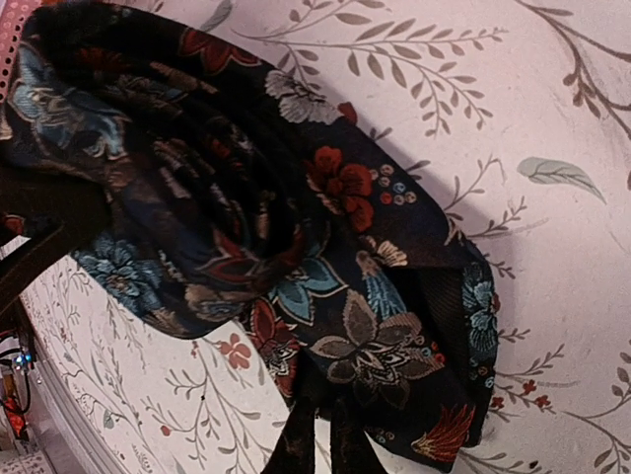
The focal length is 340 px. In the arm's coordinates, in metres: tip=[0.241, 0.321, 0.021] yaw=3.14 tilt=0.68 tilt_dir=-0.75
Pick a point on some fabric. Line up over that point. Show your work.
Fabric: at (261, 212)
Spot straight below the gripper: (335, 395)
Error right in the image ~ -0.004 m
Error up in the image ~ 0.058 m
Image right, in the arm's axes = (cos(yaw), sin(yaw)) = (cos(3.14), sin(3.14)) = (-1.000, 0.002)
Image up, in the arm's axes = (-sin(yaw), cos(yaw)) = (-0.002, -1.000)
Move = error right * image right + error up * image up = -0.004 * (-1.000, 0.002) + 0.058 * (-0.002, -1.000) = (0.004, -0.058) m
Goal = tip + move = (0.241, 0.321) + (0.004, -0.058) = (0.245, 0.263) m
Distance to move = sqrt(0.004**2 + (-0.058)**2) = 0.058 m
Lined up before the move (within 0.02 m)? 0.058 >= 0.02, so no
